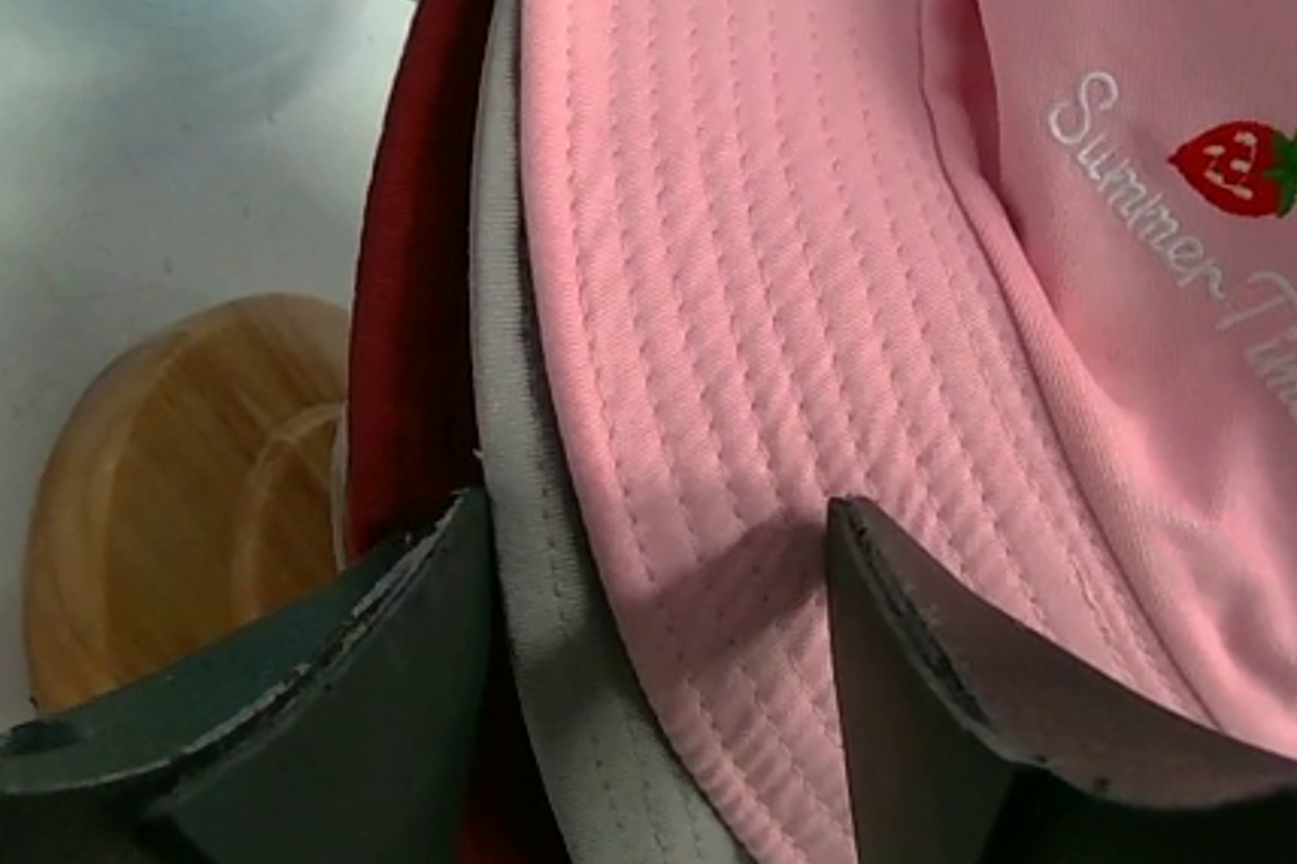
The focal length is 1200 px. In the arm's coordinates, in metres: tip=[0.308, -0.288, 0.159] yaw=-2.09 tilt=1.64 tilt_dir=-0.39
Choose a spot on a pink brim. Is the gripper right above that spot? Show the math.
Pink brim: at (743, 395)
Going straight down, the gripper lands at: (665, 514)
Error right in the picture ≈ -0.004 m
Error up in the picture ≈ 0.011 m
Picture right, in the arm's axes = (cos(yaw), sin(yaw)) = (cos(-2.09), sin(-2.09)) = (-0.496, -0.868)
Picture up, in the arm's axes = (-sin(yaw), cos(yaw)) = (0.868, -0.496)
Move = error right × picture right + error up × picture up = -0.004 × (-0.496, -0.868) + 0.011 × (0.868, -0.496) = (0.012, -0.002) m
New position = tip + move = (0.308, -0.288) + (0.012, -0.002) = (0.320, -0.290) m
Distance to move = √(0.012² + (-0.002)²) = 0.012 m
Lined up (within 0.02 m)? 0.012 < 0.02, so yes
